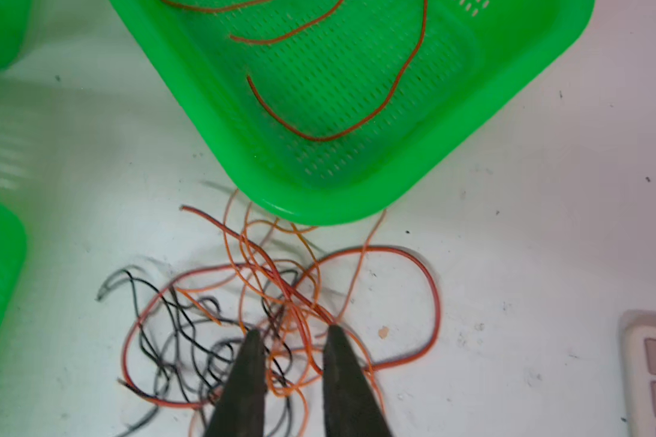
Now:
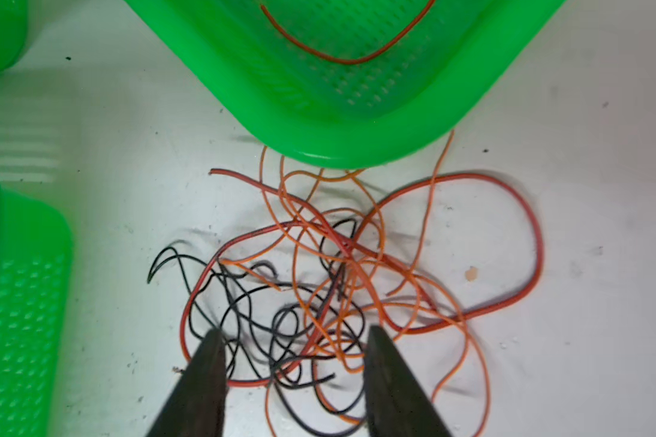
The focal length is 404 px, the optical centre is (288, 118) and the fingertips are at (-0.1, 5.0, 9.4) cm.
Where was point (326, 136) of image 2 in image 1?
[289, 194]
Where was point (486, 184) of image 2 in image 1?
[404, 260]
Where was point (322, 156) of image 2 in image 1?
[284, 210]
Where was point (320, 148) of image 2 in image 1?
[283, 202]
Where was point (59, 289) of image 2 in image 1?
[4, 295]
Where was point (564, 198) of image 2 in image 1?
[461, 280]
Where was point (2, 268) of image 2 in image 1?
out of view
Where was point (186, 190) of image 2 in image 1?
[149, 220]
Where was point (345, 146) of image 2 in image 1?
[304, 205]
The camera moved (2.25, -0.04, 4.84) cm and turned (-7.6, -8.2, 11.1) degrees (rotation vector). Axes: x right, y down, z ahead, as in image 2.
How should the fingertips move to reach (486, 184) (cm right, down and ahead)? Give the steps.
Same point in image 1: (404, 260)
Lens distortion: small
Without the rotation = (404, 260) rotated by (7.6, 8.2, -11.1) degrees = (485, 178)
Disparity in y = 178 − 184 = -6 px, too small to triangulate
Depth by eye ≈ 23.2 cm
Right of the camera ≈ 11.4 cm
Down from the camera ≈ 3.6 cm
From the fingertips = (right, down, depth) − fingertips = (11.4, 3.6, 23.2) − (-0.1, 5.0, 9.4) = (11.5, -1.4, 13.8) cm
Is that point where the fingertips would close? no
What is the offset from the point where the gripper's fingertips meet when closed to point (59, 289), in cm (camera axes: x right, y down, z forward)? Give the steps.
Same point in image 1: (4, 295)
Lens distortion: small
Without the rotation = (4, 295) rotated by (7.6, 8.2, -11.1) degrees = (123, 263)
Disparity in x = 123 − 59 = 64 px
Pixels from centre = 123 − 288 = -165 px
Depth = (focal length × move right − pixels from centre × move ahead) ÷ disparity = (404 × 2.25 − (-165) × 4.84) ÷ 64 = (909 − (-798.6)) ÷ 64 = 1707.6 ÷ 64 = 26.7 cm
Right of the camera ≈ -15.1 cm
Down from the camera ≈ 10.6 cm
From the fingertips = (right, down, depth) − fingertips = (-15.1, 10.6, 26.7) − (-0.1, 5.0, 9.4) = (-15.0, 5.6, 17.3) cm
Is that point where the fingertips would close? no
